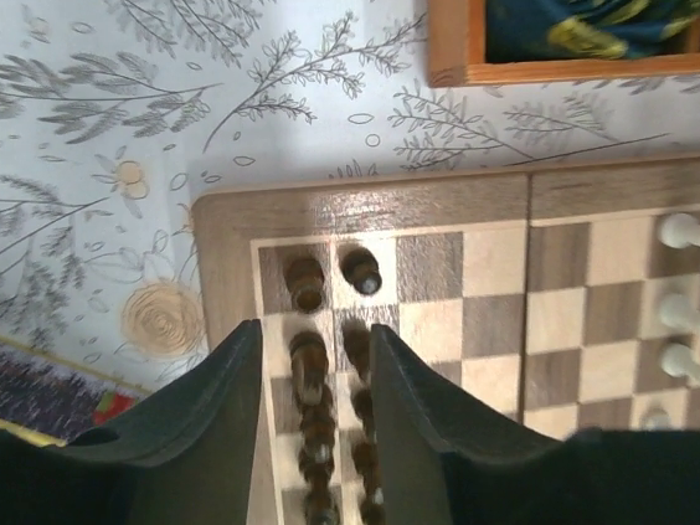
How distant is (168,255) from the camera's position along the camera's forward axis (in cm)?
24.4

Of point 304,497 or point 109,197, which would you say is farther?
point 304,497

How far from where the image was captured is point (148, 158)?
231 mm

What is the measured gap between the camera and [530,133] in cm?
25.4

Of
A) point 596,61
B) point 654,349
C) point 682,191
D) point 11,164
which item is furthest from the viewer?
point 654,349

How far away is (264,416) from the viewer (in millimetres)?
246

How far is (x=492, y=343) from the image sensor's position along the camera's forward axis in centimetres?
25.1

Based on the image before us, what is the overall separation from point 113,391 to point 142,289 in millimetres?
49

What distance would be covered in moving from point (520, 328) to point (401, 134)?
0.105 metres

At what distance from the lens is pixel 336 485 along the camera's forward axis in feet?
0.856

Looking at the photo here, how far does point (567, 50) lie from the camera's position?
184 millimetres

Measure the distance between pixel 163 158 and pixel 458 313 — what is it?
0.149m

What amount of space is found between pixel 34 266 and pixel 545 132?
0.804 ft

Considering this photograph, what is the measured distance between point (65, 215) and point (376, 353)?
177 millimetres

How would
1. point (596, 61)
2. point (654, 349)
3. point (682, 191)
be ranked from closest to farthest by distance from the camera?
1. point (596, 61)
2. point (682, 191)
3. point (654, 349)

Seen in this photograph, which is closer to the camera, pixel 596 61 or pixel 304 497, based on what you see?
pixel 596 61

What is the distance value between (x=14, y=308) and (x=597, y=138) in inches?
11.29

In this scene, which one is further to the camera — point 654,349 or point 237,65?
point 654,349

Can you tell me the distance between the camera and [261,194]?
219 millimetres

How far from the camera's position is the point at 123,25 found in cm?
21.6

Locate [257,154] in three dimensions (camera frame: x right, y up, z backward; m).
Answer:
(-0.042, 0.048, -0.238)

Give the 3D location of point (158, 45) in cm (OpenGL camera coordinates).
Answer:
(-8.1, 9.1, -22.0)

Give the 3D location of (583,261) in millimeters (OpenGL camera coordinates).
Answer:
(106, 1, -246)
